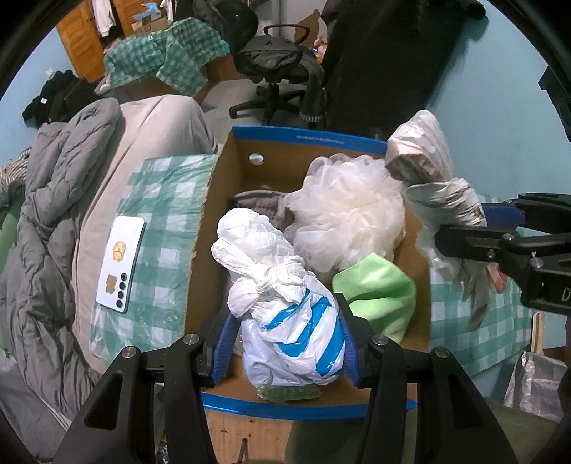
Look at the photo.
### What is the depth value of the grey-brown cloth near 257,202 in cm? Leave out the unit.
25.8

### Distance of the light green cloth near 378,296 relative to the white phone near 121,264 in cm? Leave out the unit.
36.5

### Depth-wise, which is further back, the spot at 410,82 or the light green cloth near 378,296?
spot at 410,82

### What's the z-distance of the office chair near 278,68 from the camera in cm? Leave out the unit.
82.5

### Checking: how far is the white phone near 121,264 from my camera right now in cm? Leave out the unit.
28.1

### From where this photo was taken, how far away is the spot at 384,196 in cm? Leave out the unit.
20.6

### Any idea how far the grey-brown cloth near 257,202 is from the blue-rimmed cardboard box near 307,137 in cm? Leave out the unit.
10.1

